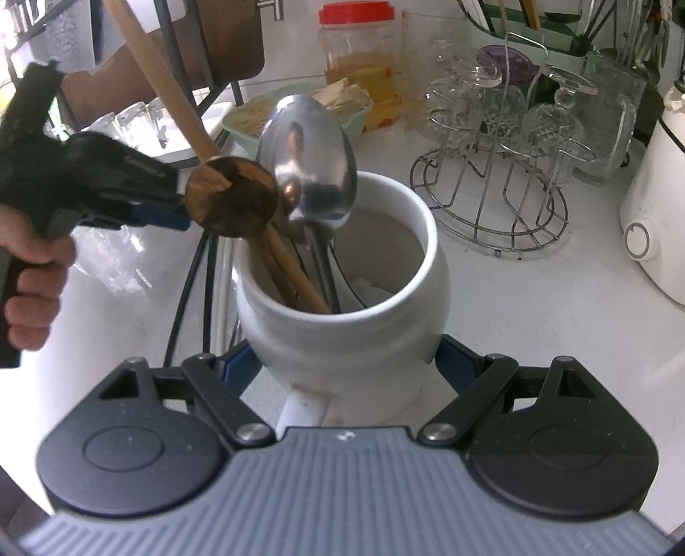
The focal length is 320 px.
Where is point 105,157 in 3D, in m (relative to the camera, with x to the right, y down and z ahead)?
(-0.146, -0.064, 0.143)

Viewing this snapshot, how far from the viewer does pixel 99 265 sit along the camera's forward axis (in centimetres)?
28.0

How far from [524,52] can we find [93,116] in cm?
62.8

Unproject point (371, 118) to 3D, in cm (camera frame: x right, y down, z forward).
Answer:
(3.2, -18.6, 37.5)

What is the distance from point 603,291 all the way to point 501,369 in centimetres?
23.0

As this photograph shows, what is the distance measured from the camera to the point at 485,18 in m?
0.251

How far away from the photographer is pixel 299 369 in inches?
3.66

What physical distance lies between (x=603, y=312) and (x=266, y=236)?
10.66 inches

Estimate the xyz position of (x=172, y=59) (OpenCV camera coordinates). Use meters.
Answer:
(-0.184, -0.216, 0.247)

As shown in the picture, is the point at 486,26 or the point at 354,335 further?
the point at 486,26

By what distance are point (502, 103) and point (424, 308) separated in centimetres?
25.5

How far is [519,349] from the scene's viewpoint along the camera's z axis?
0.196m

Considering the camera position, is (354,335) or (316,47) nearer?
(354,335)

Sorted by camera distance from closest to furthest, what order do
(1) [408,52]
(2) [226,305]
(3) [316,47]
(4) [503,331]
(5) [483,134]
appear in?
(4) [503,331] < (2) [226,305] < (5) [483,134] < (1) [408,52] < (3) [316,47]

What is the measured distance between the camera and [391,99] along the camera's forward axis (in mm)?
373

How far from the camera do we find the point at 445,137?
27.7 cm

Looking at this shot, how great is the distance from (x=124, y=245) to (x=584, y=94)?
1.651ft

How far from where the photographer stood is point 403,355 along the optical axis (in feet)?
0.312

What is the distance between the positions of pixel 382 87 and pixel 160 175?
0.294 m

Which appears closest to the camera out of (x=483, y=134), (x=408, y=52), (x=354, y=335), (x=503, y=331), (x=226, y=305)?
(x=354, y=335)

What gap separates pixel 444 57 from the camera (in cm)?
21.8

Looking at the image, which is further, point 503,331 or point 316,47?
point 316,47

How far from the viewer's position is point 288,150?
0.089 meters
